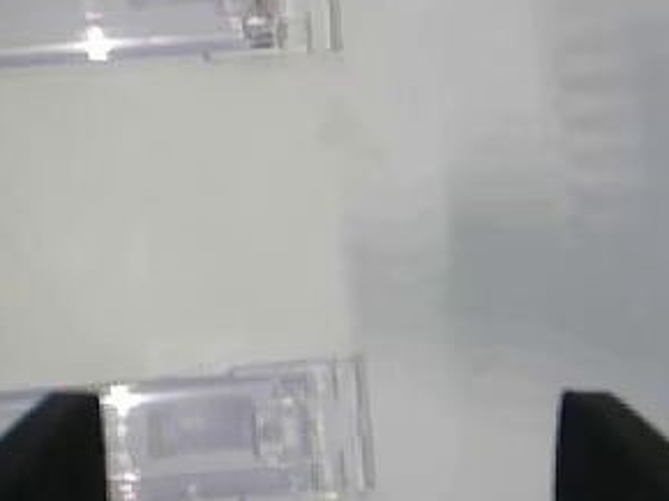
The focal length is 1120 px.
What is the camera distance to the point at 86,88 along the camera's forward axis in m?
0.313

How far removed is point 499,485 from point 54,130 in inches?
6.29

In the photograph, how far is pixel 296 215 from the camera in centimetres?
31.3

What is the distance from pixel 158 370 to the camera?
32.0cm

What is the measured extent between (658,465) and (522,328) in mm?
214

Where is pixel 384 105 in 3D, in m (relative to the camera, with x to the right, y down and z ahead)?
(0.014, -0.040, 0.309)

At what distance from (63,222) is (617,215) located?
154mm

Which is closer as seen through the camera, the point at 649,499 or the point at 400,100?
the point at 649,499

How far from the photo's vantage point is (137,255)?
317 millimetres

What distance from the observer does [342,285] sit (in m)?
0.315

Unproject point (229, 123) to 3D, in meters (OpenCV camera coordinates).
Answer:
(-0.029, -0.035, 0.312)

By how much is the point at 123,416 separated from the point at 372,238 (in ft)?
0.286

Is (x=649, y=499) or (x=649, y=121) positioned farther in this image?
(x=649, y=121)

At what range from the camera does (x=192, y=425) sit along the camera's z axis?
32.1cm

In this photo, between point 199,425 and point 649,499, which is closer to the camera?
point 649,499

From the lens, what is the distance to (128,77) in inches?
12.30

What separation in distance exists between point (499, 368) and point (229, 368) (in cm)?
7.6

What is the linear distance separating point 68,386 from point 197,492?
0.048 metres

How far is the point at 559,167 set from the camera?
12.14 inches

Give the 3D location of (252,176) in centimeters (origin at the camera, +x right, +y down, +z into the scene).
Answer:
(-2.3, -2.1, 31.3)

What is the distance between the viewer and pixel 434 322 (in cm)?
31.4
